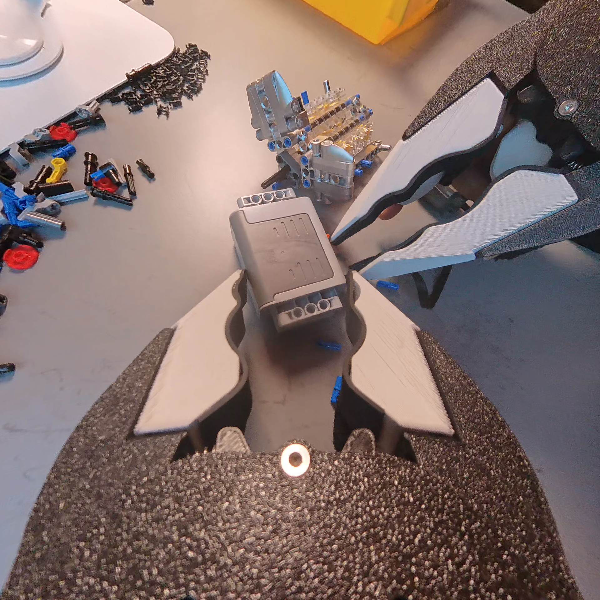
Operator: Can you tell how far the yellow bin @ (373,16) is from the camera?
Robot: 26.5 cm
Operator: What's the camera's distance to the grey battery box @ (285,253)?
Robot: 14.7 cm
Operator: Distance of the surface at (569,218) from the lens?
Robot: 10.5 cm
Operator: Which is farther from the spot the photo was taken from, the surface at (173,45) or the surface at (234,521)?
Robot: the surface at (173,45)
